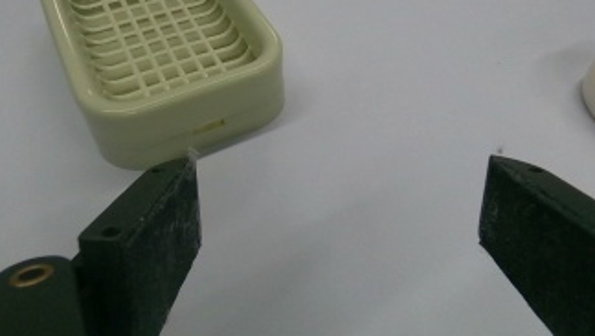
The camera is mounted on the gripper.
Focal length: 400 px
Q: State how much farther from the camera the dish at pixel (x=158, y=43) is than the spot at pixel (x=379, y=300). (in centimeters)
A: 4.3 cm
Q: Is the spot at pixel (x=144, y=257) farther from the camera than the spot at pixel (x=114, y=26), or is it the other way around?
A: the spot at pixel (x=114, y=26)
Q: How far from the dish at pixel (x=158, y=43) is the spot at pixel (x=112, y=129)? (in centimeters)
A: 5.9 cm
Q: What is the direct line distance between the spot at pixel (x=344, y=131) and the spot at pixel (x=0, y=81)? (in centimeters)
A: 16.5 cm
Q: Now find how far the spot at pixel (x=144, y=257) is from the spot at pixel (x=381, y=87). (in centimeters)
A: 15.9 cm
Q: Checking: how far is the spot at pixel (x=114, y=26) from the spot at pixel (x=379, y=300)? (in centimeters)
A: 17.1 cm
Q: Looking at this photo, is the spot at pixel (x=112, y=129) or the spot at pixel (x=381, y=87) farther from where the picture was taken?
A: the spot at pixel (x=381, y=87)
